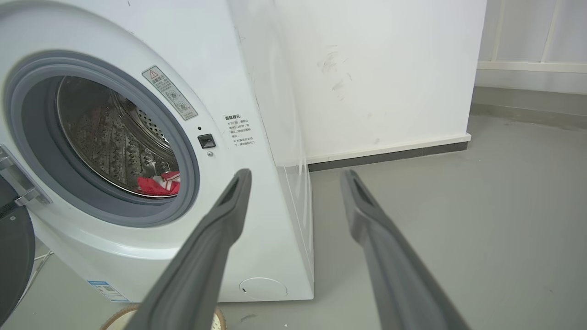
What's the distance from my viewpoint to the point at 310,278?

0.544 m.

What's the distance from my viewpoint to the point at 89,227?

0.490 m.

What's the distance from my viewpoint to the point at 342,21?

0.737 m.

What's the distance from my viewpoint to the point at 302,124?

0.951 m.

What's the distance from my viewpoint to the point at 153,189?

0.563 m.

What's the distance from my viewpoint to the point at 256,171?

0.352 m.

